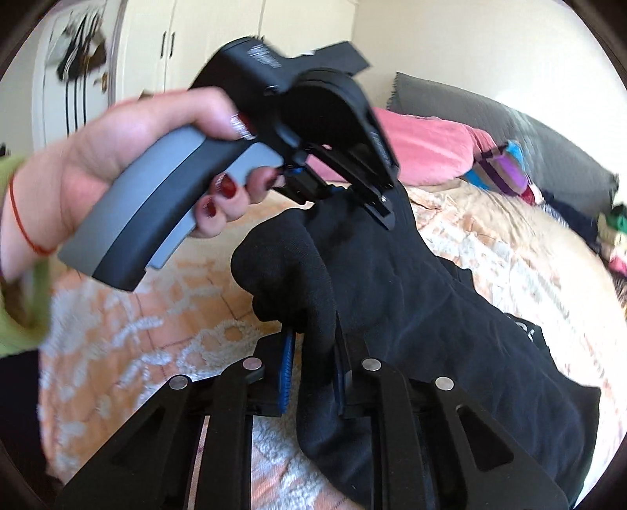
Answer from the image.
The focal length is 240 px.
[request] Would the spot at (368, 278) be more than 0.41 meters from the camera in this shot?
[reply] nope
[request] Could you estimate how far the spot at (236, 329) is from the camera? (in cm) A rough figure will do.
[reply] The z-distance from the camera to the spot at (236, 329) is 18 centimeters.
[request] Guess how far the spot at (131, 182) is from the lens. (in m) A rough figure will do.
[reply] The distance between the lens and the spot at (131, 182) is 0.07 meters.
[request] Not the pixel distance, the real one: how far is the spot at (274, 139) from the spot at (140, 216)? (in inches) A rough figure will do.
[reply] The vector from the spot at (274, 139) to the spot at (140, 216) has a length of 3 inches.
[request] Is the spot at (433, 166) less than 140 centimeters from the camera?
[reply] yep
